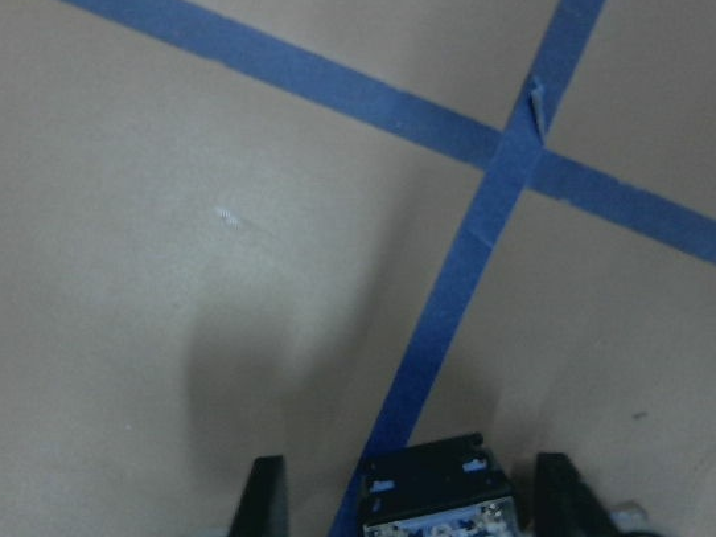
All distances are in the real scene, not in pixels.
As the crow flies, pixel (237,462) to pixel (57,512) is 1.9 inches.
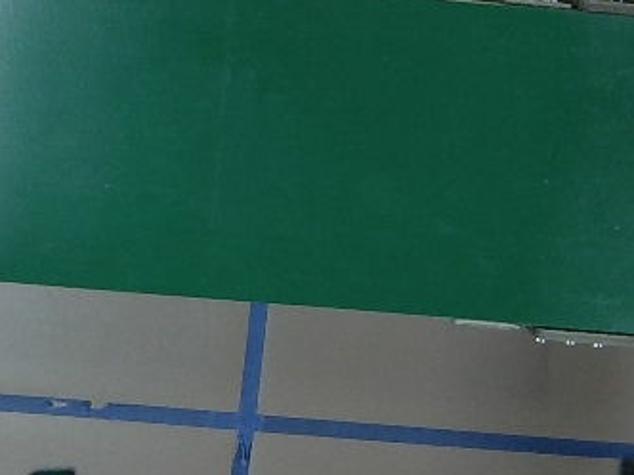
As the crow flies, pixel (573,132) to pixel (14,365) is 12.7 inches.
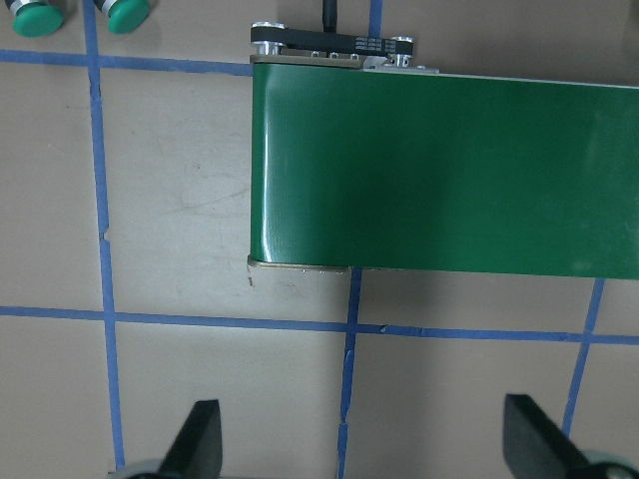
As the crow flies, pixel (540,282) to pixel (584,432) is 7.4 inches.
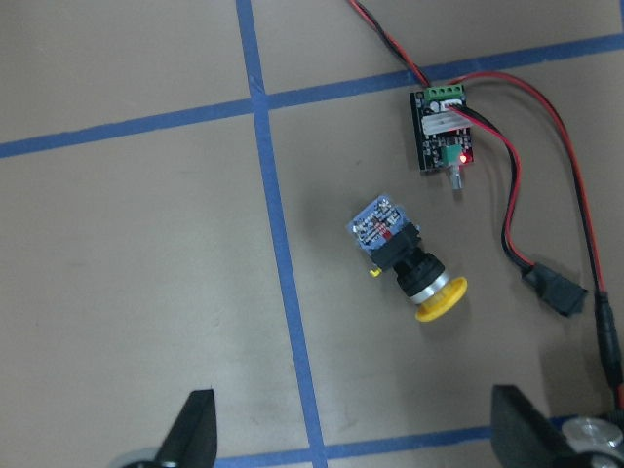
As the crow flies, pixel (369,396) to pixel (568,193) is 7.4 inches.
